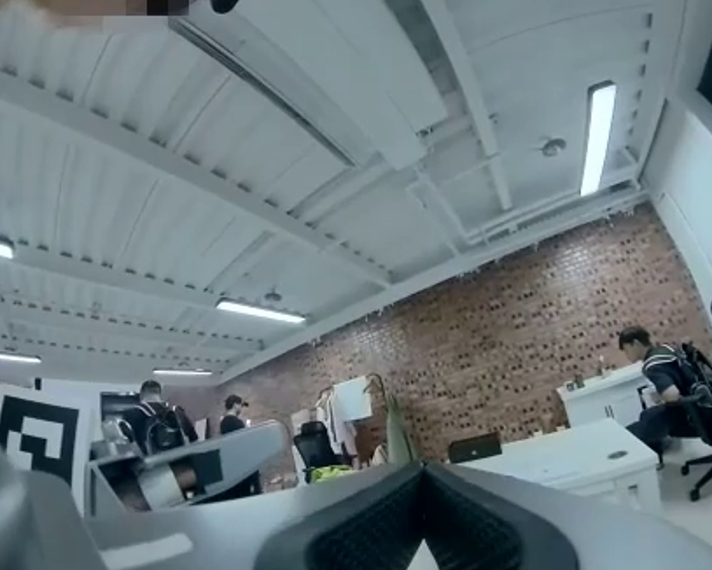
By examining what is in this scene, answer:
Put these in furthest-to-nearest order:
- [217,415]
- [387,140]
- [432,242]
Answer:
[217,415] > [432,242] > [387,140]

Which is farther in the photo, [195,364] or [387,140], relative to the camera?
[195,364]

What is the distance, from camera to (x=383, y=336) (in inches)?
136.09

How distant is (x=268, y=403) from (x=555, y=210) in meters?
5.420

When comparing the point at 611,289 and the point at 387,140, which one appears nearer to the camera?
the point at 387,140

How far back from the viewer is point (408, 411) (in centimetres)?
291.6

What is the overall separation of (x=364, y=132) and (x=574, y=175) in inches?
89.76

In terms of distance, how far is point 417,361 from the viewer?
304.2cm

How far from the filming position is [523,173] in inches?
85.95

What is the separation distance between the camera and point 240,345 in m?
5.016

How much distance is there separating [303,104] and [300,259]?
6.268ft

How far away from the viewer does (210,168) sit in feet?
6.270

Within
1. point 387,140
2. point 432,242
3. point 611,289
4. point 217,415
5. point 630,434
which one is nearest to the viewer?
point 630,434

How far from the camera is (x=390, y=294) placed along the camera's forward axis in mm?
3557

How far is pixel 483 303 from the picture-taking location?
2721 mm

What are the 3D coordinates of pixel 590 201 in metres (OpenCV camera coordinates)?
(2.478, -1.059, 2.189)

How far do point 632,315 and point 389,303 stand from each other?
2.879m

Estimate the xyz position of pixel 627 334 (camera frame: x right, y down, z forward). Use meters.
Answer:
(1.708, 0.249, 1.106)

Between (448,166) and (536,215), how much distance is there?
1274mm

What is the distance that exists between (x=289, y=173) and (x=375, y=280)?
171.6cm

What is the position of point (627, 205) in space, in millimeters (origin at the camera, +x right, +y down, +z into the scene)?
(2821, -1048, 1931)

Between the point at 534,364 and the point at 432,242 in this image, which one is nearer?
the point at 534,364

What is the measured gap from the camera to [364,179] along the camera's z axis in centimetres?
222.4
